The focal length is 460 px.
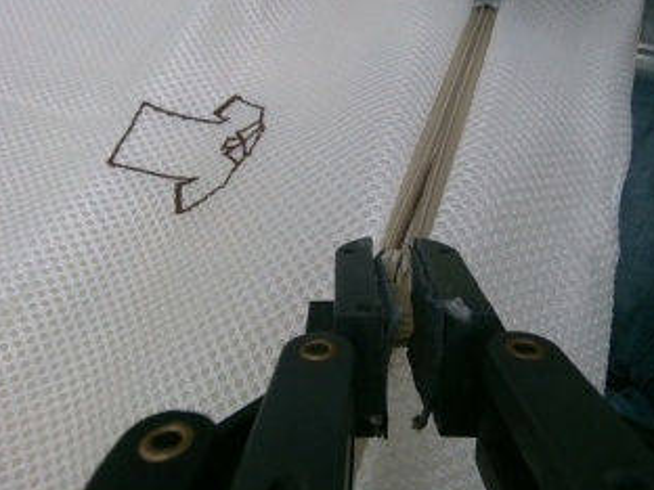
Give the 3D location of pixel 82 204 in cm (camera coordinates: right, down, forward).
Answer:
(-9.3, -1.6, 17.9)

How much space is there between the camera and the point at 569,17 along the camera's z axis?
20.5 cm

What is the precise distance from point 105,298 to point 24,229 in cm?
4.5

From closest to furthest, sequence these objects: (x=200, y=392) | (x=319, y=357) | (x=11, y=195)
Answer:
(x=319, y=357) → (x=200, y=392) → (x=11, y=195)

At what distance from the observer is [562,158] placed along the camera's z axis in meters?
0.174

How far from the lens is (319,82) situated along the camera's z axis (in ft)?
0.674

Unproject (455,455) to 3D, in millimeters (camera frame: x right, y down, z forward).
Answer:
(30, 49, 103)

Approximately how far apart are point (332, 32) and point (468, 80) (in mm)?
73

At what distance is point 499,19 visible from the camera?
0.209 metres

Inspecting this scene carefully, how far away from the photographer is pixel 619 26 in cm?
19.9

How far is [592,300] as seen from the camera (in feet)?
0.501

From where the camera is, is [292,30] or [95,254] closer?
[95,254]

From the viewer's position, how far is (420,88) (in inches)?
7.87

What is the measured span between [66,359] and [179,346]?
3.8cm

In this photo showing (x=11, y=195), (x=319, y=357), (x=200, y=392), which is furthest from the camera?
(x=11, y=195)

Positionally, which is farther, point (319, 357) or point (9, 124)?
point (9, 124)

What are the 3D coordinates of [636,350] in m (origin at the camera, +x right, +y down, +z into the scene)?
(0.172, 0.059, 0.240)

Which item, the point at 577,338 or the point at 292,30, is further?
the point at 292,30

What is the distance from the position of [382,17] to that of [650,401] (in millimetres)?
235

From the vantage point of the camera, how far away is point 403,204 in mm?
168

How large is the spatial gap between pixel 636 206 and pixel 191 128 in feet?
0.765

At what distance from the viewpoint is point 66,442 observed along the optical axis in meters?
0.141
